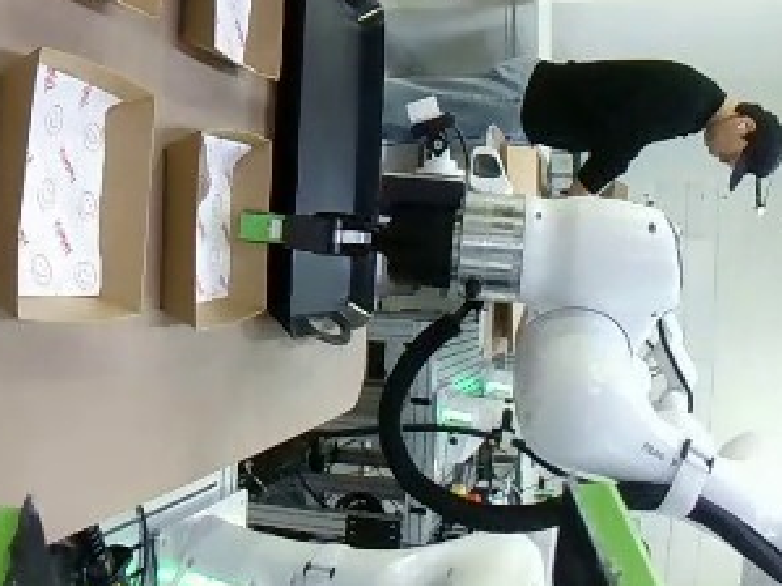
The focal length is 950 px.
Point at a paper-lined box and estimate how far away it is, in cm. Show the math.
Location: (66, 158)
Opposite edges: (59, 319), (77, 58)
Size in the image = sqrt((77 - 59)^2 + (319 - 58)^2) = 262 px
Actual size ≈ 15.5 cm
Depth = focal length * actual size / size in the image = 950 * 15.5 / 262 = 56.2 cm
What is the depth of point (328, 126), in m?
1.001
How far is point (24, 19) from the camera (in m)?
0.507
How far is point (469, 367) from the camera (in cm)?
271.0
